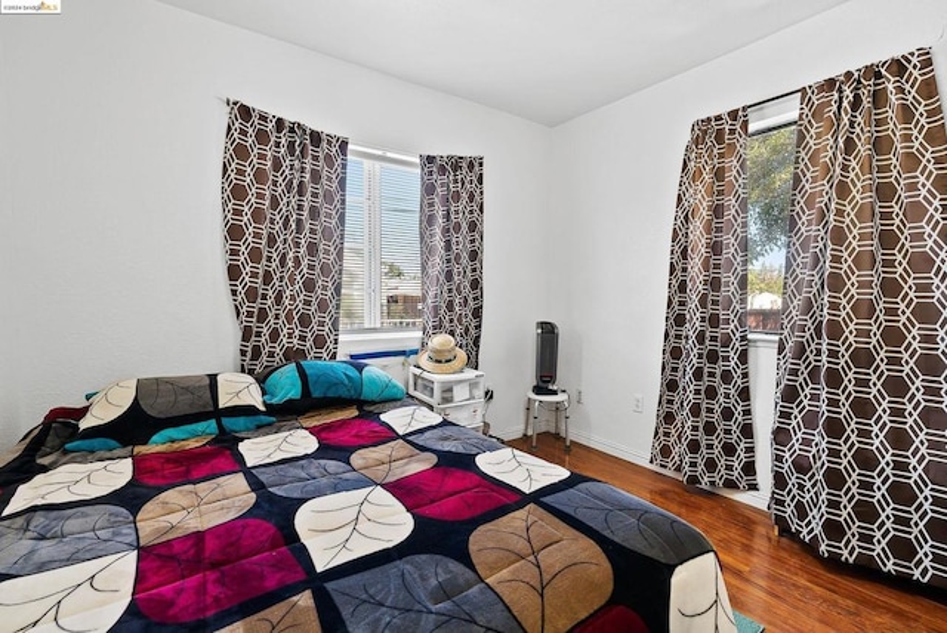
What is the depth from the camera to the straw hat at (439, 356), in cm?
285.7
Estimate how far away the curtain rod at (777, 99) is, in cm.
241.5
